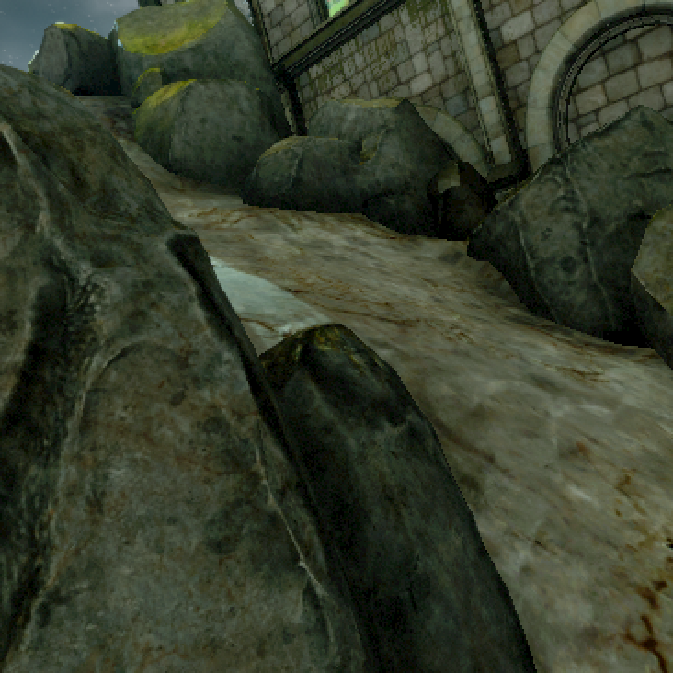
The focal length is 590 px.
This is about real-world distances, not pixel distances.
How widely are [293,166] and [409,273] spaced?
2.87m

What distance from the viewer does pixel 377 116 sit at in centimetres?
1055

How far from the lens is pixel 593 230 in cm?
651

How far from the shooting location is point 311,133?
11.9 metres

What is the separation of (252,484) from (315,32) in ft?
44.8

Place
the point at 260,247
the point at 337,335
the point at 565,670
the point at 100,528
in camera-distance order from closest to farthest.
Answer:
1. the point at 100,528
2. the point at 337,335
3. the point at 565,670
4. the point at 260,247

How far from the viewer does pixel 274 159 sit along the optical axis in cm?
892

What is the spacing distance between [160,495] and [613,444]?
3.37 m

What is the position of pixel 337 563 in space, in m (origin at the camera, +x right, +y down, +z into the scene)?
(0.01, 0.57, 1.61)

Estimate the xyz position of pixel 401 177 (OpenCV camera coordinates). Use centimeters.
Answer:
(117, -282, 998)

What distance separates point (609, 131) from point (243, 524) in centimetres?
721

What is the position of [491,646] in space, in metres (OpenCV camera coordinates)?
(0.55, 1.06, 2.15)

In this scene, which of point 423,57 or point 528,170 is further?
point 423,57

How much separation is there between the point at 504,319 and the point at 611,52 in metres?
6.02

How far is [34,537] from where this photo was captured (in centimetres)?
137

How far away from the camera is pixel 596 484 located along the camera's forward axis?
3.56 metres

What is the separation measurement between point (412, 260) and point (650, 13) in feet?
18.5

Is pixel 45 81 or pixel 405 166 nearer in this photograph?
pixel 45 81

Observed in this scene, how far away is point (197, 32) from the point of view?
13117mm

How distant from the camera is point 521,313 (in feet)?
22.5

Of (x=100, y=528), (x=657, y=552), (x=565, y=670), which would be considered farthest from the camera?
(x=657, y=552)

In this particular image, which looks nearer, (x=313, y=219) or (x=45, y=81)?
(x=45, y=81)

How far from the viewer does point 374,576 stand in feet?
6.41
